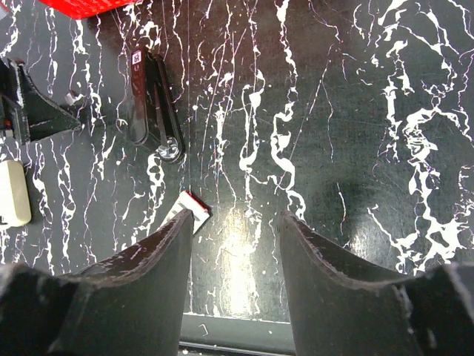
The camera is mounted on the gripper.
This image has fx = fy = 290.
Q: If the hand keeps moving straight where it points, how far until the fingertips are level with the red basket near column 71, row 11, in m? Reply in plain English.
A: The axial distance from the jaws to the red basket near column 71, row 11 is 0.377 metres.
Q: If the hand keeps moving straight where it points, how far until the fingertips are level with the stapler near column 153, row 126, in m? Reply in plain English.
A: The axial distance from the jaws to the stapler near column 153, row 126 is 0.174 metres.
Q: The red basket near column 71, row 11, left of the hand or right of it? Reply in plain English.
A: Relative to my fingers, the red basket near column 71, row 11 is on my left.
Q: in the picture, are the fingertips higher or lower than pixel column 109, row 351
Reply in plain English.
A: In the picture, the fingertips appear higher than pixel column 109, row 351.
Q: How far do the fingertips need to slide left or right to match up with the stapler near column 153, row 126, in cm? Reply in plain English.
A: The left/right displacement of the stapler near column 153, row 126 relative to the tool tip is 9.4 centimetres to the left.
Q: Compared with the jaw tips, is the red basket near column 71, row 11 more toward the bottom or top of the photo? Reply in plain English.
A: The red basket near column 71, row 11 is nearer the top of the photo than the jaw tips.
